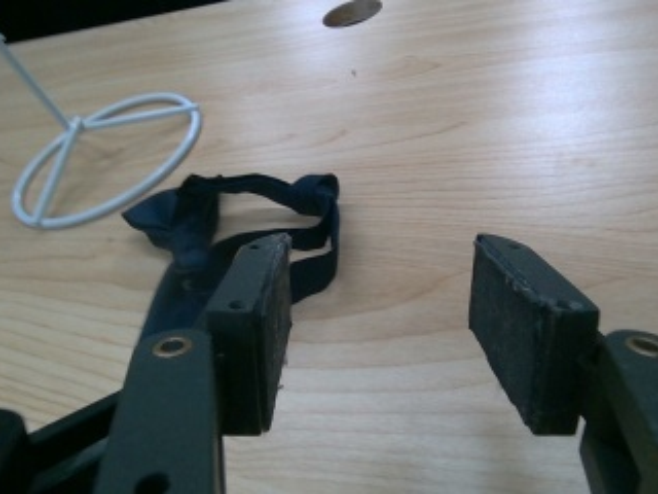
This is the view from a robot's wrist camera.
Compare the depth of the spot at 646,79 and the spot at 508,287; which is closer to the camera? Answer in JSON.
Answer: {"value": "spot at 508,287"}
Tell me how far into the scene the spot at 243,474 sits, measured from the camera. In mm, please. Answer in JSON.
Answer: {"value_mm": 146}
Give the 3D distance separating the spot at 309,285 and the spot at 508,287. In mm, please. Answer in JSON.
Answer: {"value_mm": 109}
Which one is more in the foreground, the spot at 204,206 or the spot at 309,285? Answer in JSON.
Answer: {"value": "spot at 309,285"}
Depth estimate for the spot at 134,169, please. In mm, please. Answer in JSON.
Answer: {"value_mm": 293}
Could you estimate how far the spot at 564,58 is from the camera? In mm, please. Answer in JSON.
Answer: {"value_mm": 239}
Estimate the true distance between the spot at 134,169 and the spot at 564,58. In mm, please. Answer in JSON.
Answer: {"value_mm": 266}
